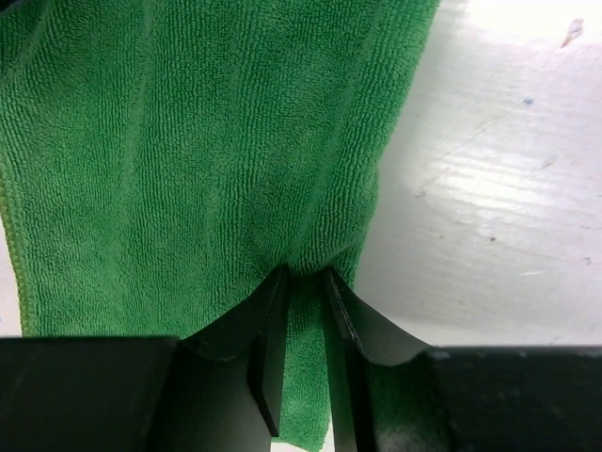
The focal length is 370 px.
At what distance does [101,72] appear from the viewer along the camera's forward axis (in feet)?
0.40

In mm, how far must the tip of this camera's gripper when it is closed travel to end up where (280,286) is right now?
28

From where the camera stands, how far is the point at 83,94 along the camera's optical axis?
0.412ft

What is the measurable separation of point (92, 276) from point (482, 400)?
16.5 cm

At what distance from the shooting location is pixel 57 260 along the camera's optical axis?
15.2 cm

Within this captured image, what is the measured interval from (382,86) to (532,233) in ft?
0.25

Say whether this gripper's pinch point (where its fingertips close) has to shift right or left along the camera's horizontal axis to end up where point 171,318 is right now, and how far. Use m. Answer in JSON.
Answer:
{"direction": "left", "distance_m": 0.059}

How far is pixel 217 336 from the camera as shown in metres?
0.08

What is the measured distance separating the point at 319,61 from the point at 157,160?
0.07 m

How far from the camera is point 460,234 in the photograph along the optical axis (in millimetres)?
137

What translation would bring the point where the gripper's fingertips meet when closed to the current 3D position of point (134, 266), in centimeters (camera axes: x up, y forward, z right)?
(0.3, 0.4, -7.1)

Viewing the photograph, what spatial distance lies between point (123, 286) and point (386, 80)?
132 mm

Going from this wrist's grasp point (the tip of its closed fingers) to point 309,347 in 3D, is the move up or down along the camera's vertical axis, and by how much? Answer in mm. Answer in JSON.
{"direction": "down", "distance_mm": 32}

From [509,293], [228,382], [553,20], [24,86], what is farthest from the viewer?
[509,293]

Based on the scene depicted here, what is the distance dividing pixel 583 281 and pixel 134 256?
176 millimetres

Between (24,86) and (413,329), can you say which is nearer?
(24,86)

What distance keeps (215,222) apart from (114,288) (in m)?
0.06

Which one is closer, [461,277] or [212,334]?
[212,334]

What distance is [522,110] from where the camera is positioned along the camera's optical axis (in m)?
0.12

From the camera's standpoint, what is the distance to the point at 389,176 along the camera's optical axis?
13.2cm

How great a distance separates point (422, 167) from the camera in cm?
12.8

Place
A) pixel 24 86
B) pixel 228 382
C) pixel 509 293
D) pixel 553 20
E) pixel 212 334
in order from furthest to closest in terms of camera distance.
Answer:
pixel 509 293, pixel 24 86, pixel 553 20, pixel 212 334, pixel 228 382

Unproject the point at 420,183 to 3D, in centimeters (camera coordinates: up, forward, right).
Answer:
(1.7, 13.1, 4.0)

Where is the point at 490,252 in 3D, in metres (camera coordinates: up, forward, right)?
(-0.008, 0.139, 0.069)

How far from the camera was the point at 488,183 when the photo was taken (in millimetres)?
127

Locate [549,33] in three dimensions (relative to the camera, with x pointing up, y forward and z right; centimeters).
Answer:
(5.7, 10.5, 6.9)
